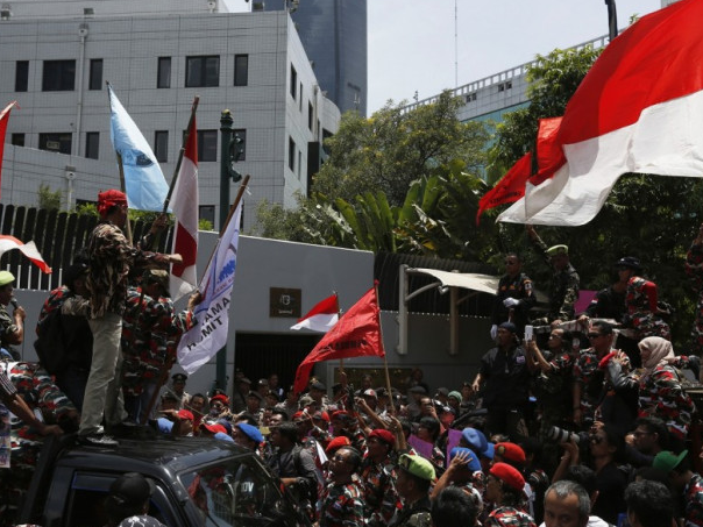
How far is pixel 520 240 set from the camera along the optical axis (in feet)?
56.3

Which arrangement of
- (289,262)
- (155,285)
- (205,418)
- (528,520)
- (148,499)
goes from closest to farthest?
(148,499) → (528,520) → (155,285) → (205,418) → (289,262)

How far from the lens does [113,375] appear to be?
5323mm

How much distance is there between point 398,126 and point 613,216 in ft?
51.2

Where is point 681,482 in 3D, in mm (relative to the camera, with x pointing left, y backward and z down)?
(-2369, -6117, 1572)

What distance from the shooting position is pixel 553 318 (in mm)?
10837

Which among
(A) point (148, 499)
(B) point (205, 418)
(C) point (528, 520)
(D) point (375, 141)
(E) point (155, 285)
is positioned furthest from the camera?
(D) point (375, 141)

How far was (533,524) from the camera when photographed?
17.6ft

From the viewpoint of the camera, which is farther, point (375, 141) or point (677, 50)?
point (375, 141)

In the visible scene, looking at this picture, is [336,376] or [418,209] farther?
[418,209]

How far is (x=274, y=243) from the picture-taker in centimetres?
1591

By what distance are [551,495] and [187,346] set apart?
378 centimetres

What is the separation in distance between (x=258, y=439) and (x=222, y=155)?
653cm

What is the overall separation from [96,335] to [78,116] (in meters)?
32.6

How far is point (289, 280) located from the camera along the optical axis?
633 inches

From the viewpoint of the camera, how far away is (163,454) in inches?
188

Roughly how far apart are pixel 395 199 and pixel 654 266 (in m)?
15.1

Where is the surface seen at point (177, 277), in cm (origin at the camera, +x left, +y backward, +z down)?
(162, -782, 13)

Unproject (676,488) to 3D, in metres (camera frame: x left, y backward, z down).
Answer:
(-2.33, -6.09, 1.61)

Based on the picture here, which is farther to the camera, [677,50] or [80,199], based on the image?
[80,199]

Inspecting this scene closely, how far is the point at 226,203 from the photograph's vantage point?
12856 millimetres

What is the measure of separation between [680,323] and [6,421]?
46.8ft

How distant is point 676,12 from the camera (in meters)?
7.59
